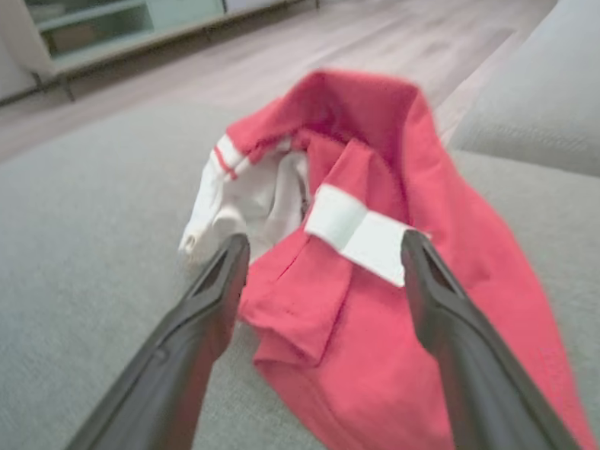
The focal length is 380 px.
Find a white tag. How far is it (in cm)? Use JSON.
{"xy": [365, 234], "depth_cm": 17.8}
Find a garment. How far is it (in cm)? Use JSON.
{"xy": [344, 363], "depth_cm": 14.7}
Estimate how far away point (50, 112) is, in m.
1.59
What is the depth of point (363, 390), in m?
0.14
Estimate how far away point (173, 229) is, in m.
0.26
